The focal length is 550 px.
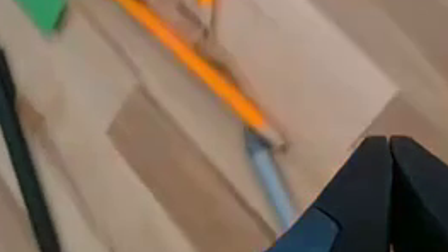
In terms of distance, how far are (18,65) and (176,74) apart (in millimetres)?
120

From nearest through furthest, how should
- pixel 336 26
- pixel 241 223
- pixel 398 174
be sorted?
pixel 398 174 < pixel 336 26 < pixel 241 223

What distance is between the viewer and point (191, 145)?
266mm

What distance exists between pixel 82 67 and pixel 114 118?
33mm

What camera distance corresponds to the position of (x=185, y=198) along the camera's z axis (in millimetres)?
274

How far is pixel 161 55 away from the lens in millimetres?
267

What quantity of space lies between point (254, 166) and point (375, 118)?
60mm

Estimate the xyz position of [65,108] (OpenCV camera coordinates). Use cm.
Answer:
(-8.0, -1.1, 31.4)

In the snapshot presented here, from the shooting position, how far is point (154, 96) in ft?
0.899

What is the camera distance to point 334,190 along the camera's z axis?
0.080m

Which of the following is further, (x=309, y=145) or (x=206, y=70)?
(x=206, y=70)

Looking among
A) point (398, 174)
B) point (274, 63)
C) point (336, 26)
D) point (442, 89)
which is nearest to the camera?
point (398, 174)

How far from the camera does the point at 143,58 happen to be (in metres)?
0.274

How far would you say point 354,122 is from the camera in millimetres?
212

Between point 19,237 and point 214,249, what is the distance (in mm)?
143

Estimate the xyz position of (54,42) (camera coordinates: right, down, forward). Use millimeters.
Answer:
(-88, -46, 316)

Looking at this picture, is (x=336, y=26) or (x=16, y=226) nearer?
(x=336, y=26)

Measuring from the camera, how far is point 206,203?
0.267m

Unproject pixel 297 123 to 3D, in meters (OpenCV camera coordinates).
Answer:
(0.031, -0.001, 0.229)

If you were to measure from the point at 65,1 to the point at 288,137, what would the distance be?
0.479 feet

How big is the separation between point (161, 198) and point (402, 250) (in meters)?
0.204

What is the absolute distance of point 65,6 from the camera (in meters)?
0.303

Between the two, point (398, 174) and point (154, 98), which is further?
point (154, 98)
